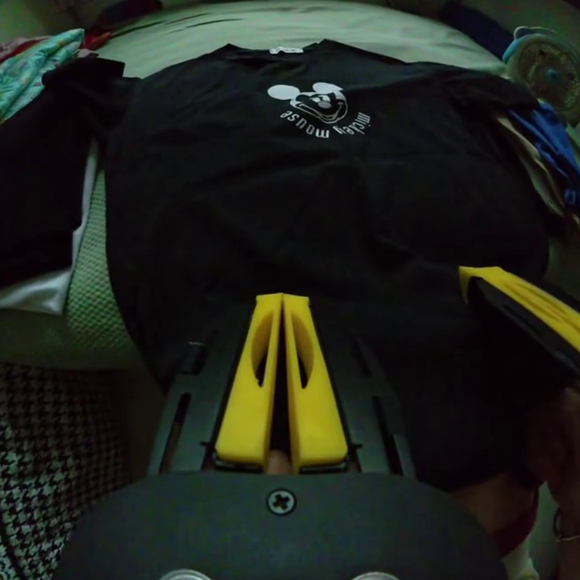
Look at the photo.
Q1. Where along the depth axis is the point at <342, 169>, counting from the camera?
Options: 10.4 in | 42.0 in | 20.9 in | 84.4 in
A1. 10.4 in

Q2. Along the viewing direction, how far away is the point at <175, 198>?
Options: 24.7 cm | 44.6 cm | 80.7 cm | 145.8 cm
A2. 24.7 cm

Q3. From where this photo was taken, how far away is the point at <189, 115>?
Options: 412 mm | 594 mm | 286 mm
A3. 286 mm

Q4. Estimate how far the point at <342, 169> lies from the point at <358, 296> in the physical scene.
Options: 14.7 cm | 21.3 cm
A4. 14.7 cm

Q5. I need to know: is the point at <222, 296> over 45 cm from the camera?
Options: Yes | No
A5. No

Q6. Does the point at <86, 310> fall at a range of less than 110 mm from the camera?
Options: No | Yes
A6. No

